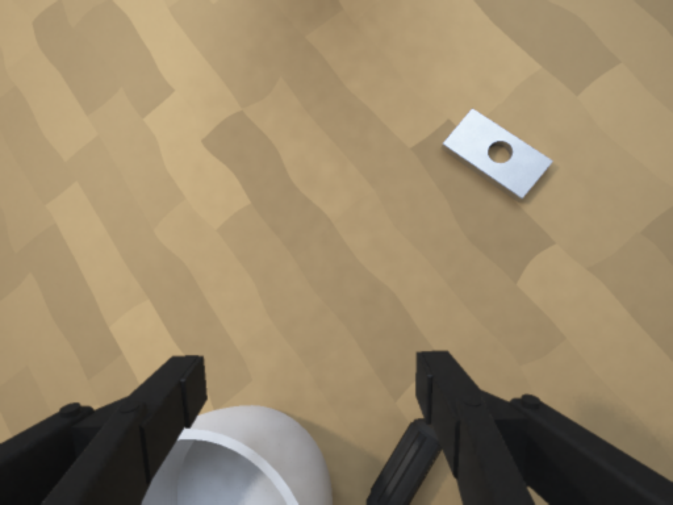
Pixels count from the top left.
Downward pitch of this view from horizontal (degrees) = 77°
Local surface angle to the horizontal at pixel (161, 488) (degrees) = 82°
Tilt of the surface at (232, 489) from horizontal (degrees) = 0°
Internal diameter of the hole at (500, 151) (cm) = 1.6 cm
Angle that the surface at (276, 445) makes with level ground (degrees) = 88°
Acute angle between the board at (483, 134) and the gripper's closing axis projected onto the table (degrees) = 42°
